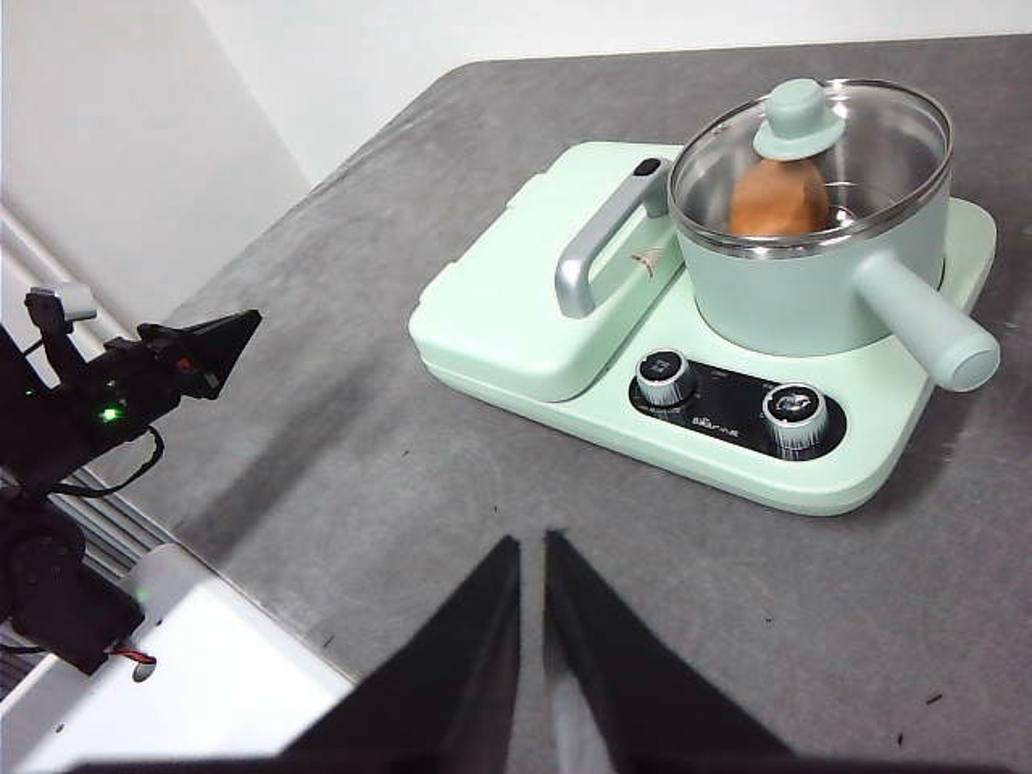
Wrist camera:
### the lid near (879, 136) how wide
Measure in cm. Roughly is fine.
~9cm

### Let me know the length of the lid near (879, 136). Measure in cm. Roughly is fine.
~15cm

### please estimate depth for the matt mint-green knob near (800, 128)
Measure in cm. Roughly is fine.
~40cm

